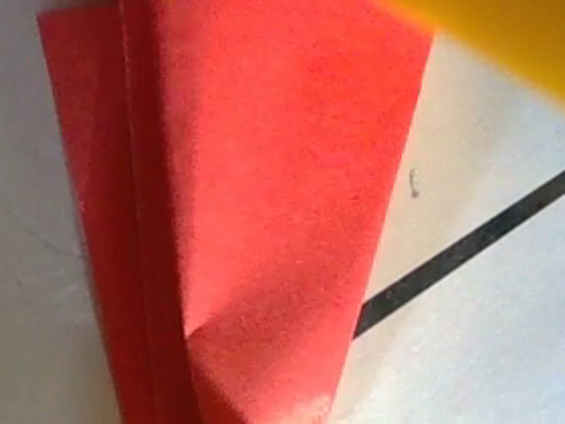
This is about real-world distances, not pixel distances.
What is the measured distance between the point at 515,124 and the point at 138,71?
0.062 metres

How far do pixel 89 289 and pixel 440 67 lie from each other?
51mm

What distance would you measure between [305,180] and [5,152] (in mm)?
31

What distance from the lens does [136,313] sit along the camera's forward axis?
73 mm

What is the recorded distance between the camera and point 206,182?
72 mm

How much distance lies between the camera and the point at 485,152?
0.352 ft

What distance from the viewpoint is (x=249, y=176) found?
7.6 centimetres

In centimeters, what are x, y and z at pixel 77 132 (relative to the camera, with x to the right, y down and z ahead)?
(-1.7, -0.7, 6.5)

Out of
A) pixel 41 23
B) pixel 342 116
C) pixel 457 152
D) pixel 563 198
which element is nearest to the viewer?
pixel 41 23

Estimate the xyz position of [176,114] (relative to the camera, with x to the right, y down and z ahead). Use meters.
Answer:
(-0.009, -0.008, 0.069)

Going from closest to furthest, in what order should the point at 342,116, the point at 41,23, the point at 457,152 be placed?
the point at 41,23 < the point at 342,116 < the point at 457,152

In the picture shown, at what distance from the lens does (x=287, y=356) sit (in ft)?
0.278

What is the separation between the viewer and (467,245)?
0.109 m

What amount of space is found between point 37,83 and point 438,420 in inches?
3.08

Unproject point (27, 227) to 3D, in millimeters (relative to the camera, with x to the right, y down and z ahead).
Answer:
(-21, 1, 64)

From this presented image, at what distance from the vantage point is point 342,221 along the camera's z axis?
8.6cm

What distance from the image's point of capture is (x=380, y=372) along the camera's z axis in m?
0.102

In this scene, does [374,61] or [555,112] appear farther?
[555,112]

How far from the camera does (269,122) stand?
2.99 inches

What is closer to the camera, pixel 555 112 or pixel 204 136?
pixel 204 136

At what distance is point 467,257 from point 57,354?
0.061m

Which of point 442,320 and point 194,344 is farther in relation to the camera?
point 442,320

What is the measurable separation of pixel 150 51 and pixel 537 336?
89 mm
